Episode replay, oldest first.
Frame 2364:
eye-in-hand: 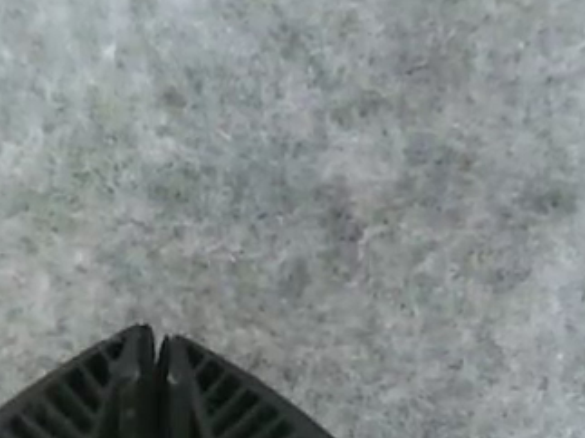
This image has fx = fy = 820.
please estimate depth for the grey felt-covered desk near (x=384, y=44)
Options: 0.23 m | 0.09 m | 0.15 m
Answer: 0.15 m
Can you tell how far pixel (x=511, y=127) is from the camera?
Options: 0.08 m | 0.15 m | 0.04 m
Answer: 0.15 m
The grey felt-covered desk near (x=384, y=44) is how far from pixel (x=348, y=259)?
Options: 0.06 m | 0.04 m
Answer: 0.04 m
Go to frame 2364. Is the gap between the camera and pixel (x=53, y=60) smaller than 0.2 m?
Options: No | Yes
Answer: Yes
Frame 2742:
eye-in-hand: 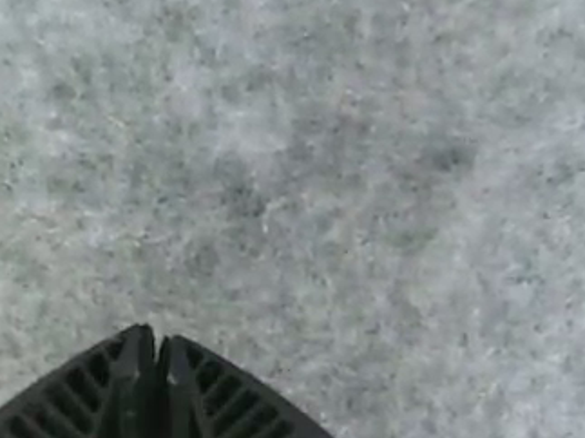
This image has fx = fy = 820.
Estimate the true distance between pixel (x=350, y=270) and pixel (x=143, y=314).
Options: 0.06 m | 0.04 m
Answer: 0.04 m
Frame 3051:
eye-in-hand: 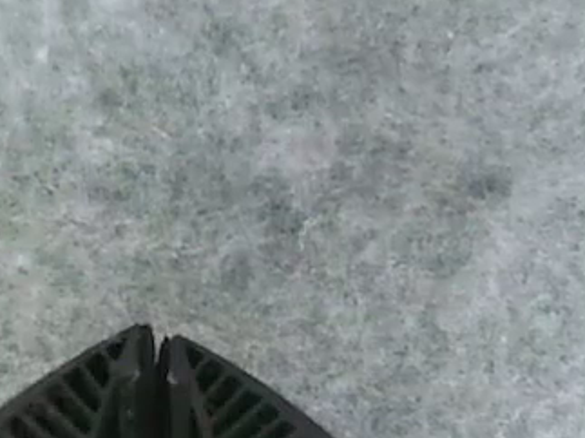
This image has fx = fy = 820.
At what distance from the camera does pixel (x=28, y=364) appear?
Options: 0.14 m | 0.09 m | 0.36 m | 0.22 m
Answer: 0.14 m
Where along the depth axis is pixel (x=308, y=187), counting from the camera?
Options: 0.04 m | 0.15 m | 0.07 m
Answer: 0.15 m
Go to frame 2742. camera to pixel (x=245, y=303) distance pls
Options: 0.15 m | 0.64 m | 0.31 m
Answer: 0.15 m
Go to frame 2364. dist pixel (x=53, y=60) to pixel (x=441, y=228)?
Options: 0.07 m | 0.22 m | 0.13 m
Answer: 0.07 m
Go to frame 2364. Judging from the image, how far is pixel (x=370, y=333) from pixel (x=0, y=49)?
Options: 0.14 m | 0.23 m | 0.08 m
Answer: 0.08 m
